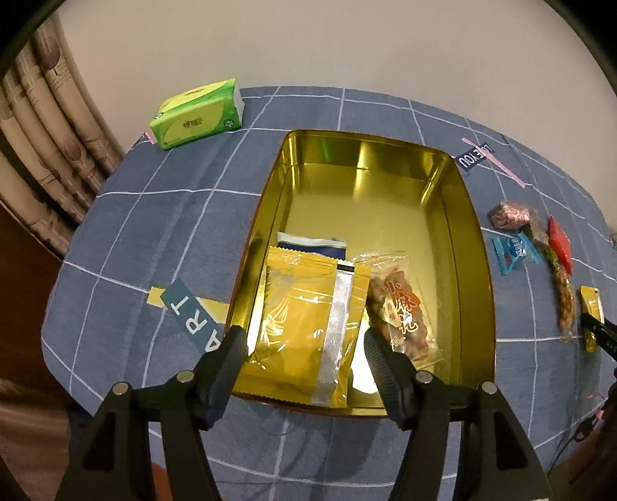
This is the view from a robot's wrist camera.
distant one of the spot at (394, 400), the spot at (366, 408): the spot at (366, 408)
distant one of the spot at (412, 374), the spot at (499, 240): the spot at (499, 240)
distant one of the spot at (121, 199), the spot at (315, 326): the spot at (121, 199)
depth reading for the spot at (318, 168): 9.7in
